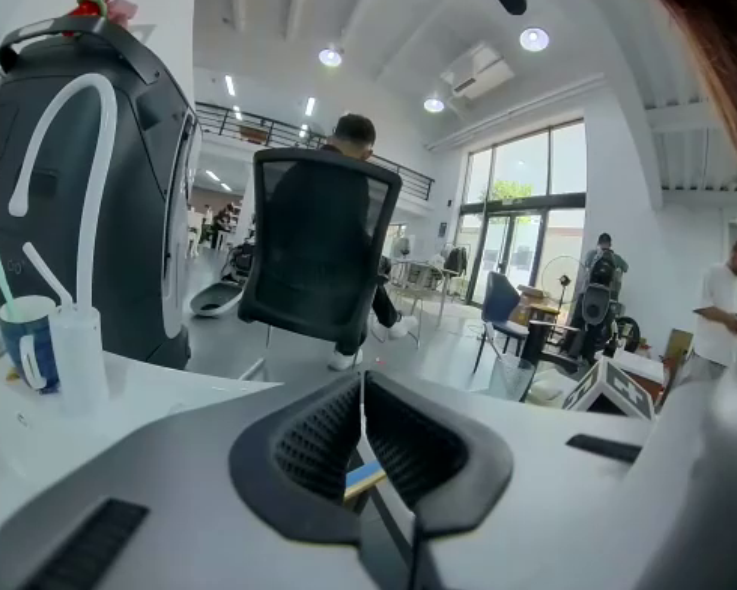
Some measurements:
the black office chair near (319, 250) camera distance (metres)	0.75
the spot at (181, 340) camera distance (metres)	0.80
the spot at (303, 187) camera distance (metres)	0.63
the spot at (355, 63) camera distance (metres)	4.00
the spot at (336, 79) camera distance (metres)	4.21
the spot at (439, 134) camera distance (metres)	5.63
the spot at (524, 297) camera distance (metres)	4.05
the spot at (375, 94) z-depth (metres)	4.71
